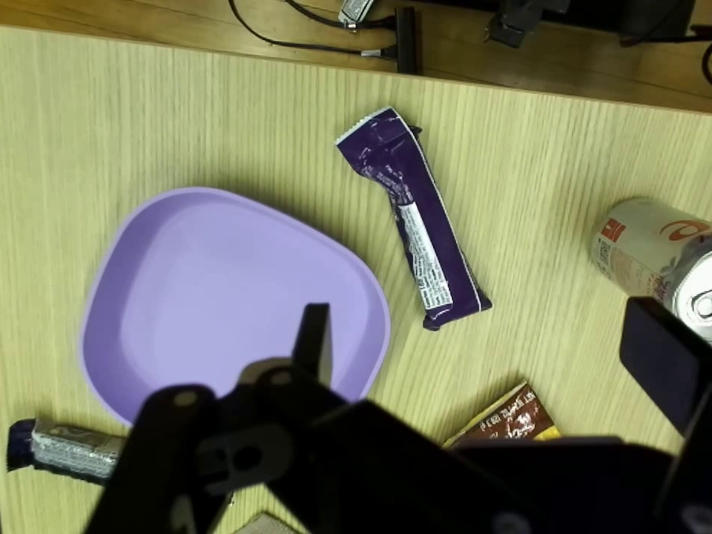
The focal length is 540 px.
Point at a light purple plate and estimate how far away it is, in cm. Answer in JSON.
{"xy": [217, 268], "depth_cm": 36.1}
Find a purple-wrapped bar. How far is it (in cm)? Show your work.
Position in the image: (379, 145)
Opposite edges: (365, 118), (461, 317)
Apparent size = √((461 − 365)² + (317 − 118)²) = 221 px
Actual size ≈ 13.8 cm
Depth = focal length × actual size / apparent size = 540 × 13.8 / 221 = 33.7 cm
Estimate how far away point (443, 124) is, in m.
0.333
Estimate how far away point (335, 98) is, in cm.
32.9
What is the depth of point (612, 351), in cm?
37.8
